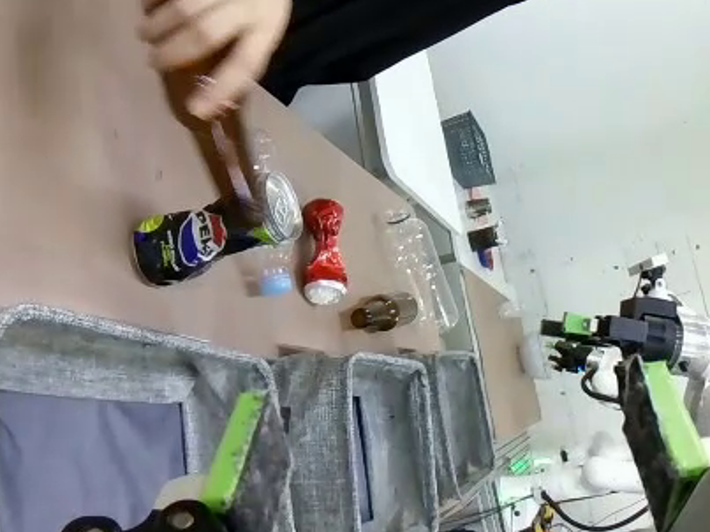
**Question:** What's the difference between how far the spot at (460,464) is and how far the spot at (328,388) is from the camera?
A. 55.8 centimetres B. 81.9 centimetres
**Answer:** A

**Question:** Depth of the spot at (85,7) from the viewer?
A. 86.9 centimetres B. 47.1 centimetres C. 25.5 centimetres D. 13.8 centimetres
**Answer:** B

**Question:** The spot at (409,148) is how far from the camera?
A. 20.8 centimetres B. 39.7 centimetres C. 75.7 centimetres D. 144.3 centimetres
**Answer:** D

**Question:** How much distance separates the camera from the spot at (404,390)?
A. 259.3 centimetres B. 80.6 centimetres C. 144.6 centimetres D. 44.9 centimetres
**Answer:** B

